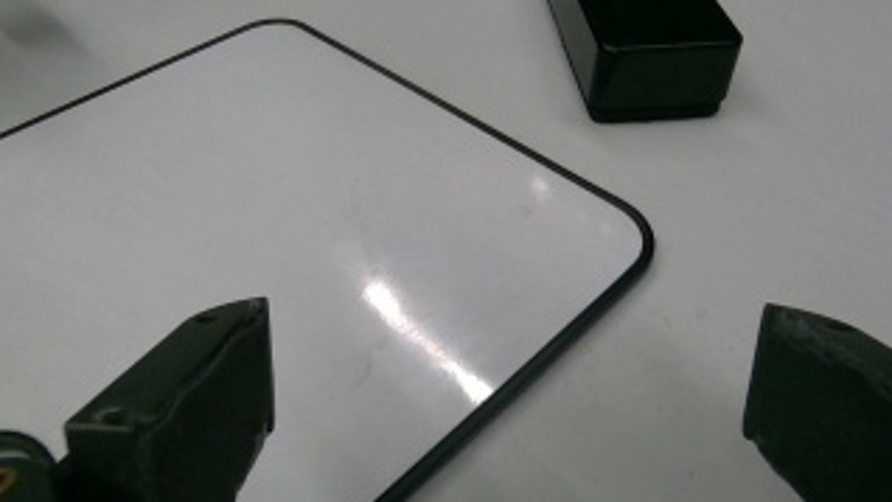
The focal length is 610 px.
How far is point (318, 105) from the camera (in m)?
0.227
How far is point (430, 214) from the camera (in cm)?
18.7
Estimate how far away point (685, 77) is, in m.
0.205
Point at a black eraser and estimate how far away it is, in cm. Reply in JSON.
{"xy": [649, 32], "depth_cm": 20.4}
